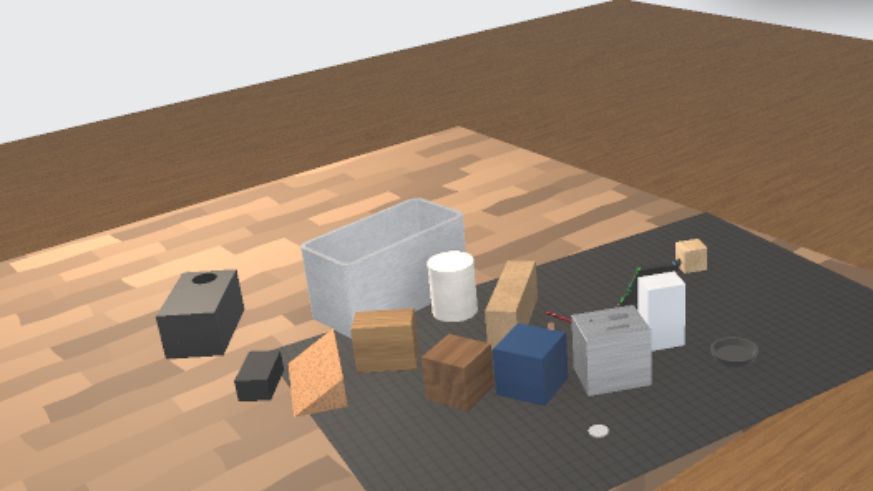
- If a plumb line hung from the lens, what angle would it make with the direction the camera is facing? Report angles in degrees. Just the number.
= 66
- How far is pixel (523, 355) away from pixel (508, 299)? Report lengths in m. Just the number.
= 0.14
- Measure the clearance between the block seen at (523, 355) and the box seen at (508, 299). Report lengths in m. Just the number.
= 0.04
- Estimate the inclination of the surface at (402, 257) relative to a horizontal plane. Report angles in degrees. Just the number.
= 90
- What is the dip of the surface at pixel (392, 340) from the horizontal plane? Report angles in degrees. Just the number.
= 90
